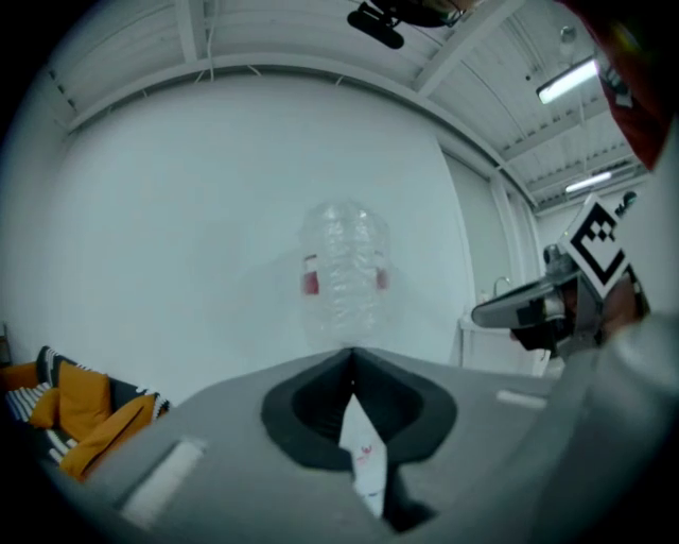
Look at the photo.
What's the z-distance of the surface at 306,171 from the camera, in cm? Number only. 76.0
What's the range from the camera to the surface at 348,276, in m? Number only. 0.421
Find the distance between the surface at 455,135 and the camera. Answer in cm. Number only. 145.4
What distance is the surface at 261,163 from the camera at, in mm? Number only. 681
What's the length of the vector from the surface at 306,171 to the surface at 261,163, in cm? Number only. 23.9
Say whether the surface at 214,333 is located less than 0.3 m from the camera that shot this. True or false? false
